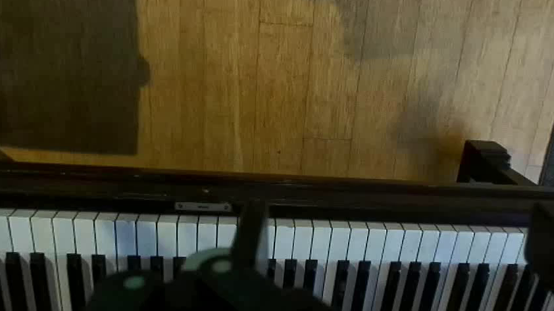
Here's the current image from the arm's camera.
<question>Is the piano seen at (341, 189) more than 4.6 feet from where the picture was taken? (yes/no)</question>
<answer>no</answer>
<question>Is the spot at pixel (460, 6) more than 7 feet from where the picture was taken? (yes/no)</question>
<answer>no</answer>
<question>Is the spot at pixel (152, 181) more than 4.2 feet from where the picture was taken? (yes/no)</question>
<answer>no</answer>
